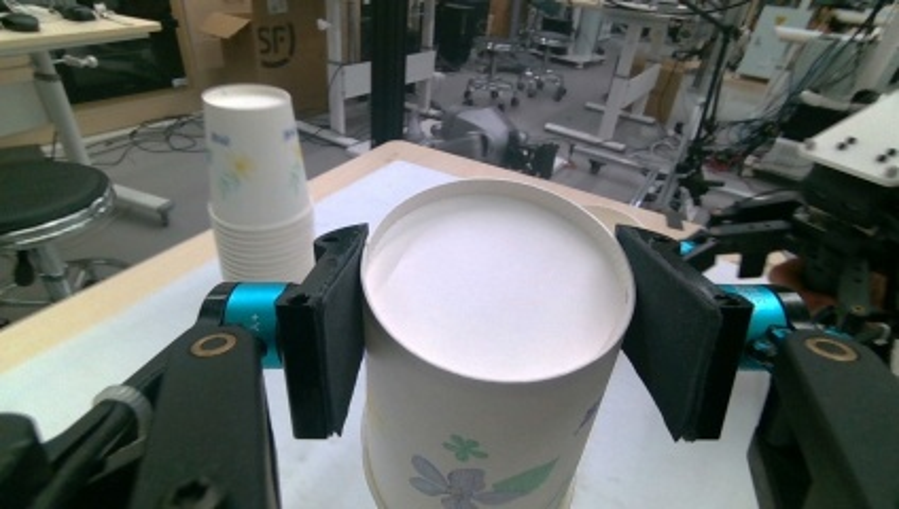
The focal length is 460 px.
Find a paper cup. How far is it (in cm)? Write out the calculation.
Position in the image: (492, 350)
Edges: (365, 343), (620, 343)
Size in the image = 620 - 365 = 255 px
Actual size ≈ 4.7 cm
Distance from the camera = focal length * actual size / size in the image = 460 * 4.7 / 255 = 8.5 cm
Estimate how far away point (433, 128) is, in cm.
241.6
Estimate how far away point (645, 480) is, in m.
0.286
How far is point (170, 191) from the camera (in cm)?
182.0
